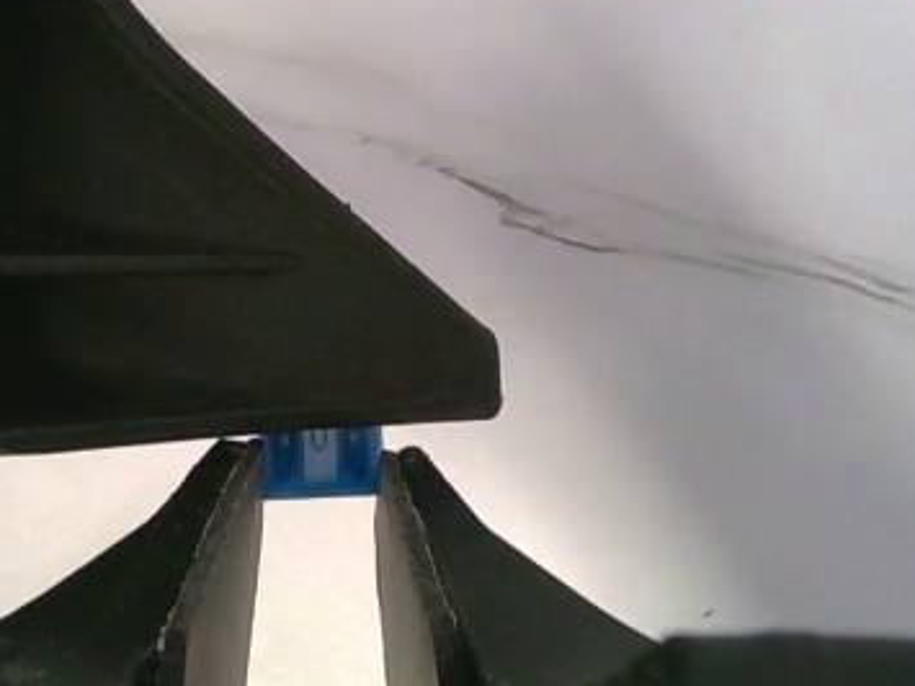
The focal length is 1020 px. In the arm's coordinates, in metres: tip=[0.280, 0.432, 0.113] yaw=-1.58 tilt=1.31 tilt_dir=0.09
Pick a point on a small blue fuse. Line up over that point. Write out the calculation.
Small blue fuse: pixel (320, 460)
Where the gripper would land: (298, 467)
Offset right in the image: about 0.005 m
Offset up in the image: about 0.000 m
Image right, in the arm's axes = (cos(yaw), sin(yaw)) = (cos(-1.58), sin(-1.58)) = (-0.009, -1.000)
Image up, in the arm's axes = (-sin(yaw), cos(yaw)) = (1.000, -0.009)
Move = offset right * image right + offset up * image up = 0.005 * (-0.009, -1.000) + 0.000 * (1.000, -0.009) = (0.000, -0.005) m
Goal = tip + move = (0.280, 0.432) + (0.000, -0.005) = (0.280, 0.427) m
Length of the move = sqrt(0.000^2 + (-0.005)^2) = 0.005 m
Lined up before moving (within 0.02 m)? 0.005 < 0.02, so yes
